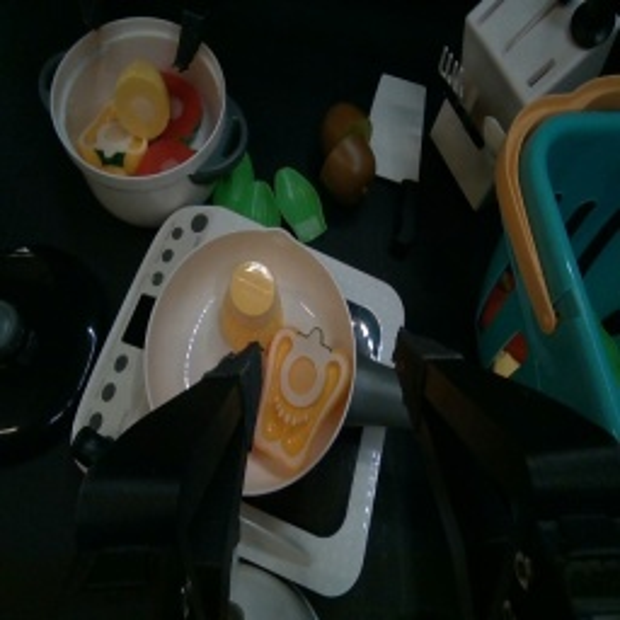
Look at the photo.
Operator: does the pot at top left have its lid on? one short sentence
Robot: No, the pot is uncovered.
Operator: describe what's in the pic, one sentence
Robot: A black gripper is over a toy kitchen set on a dark surface, with toy food in a pan and a pot, a knife block and a teal basket with an orange handle.
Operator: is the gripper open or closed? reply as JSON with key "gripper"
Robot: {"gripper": "open"}
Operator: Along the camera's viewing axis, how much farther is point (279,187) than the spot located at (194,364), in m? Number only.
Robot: 0.082
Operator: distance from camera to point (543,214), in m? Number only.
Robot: 0.189
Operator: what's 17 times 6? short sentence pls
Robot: 17 times 6 is 102.
